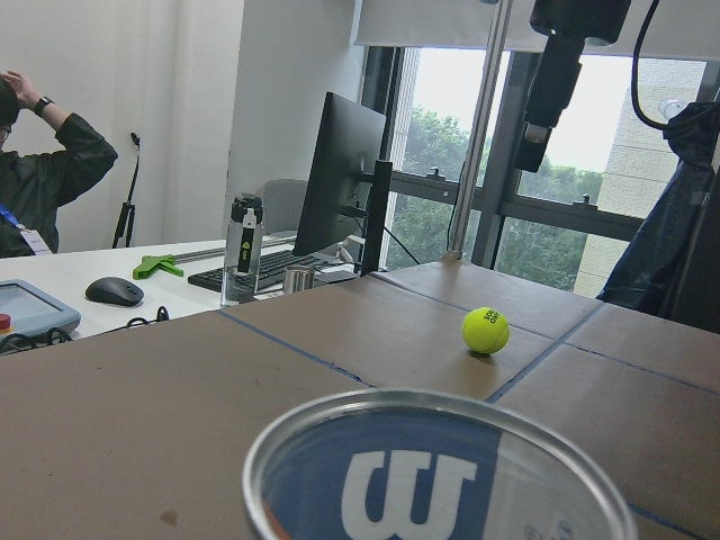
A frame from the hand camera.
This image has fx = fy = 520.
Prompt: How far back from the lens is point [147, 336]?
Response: 64.7 cm

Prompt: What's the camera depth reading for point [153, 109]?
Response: 246.4 cm

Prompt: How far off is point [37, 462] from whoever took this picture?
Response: 39.9 cm

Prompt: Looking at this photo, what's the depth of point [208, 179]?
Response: 243.3 cm

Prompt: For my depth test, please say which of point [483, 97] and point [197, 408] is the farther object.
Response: Point [483, 97]

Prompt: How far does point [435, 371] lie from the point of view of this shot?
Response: 68.3 cm

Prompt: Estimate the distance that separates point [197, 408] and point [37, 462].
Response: 14.1 cm

